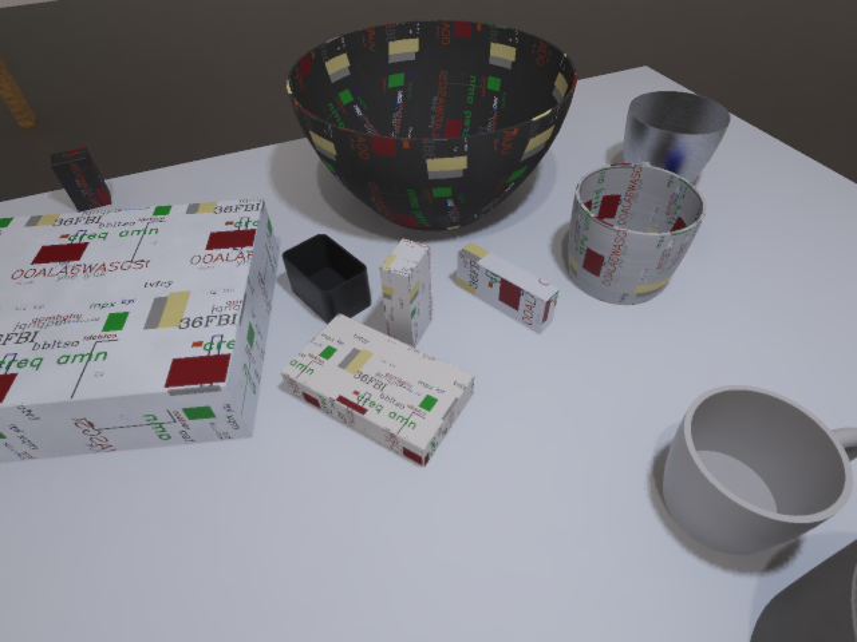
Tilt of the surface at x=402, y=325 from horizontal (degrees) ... 90
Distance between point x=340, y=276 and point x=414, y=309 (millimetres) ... 109
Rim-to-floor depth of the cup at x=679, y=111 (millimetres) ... 74
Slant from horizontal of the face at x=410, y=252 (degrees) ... 0
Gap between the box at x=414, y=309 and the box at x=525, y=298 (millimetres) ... 43
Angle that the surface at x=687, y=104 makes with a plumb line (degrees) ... 3
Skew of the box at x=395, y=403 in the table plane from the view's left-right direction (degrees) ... 32
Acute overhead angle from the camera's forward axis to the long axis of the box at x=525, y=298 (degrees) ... 46
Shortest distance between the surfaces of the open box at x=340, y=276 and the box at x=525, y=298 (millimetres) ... 72
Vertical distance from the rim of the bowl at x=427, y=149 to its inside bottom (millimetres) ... 119
